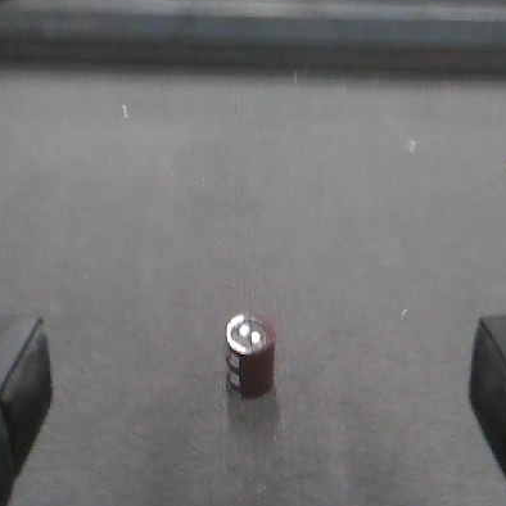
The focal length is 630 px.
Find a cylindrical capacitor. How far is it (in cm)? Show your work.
Location: (248, 357)
Opposite edges: (250, 316), (250, 398)
Size in the image = 398 - 316 = 82 px
Physical size: about 5.2 cm
Depth = focal length * physical size / size in the image = 630 * 5.2 / 82 = 40.0 cm
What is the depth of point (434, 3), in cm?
105.2
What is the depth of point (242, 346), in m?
0.386
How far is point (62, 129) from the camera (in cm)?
69.6
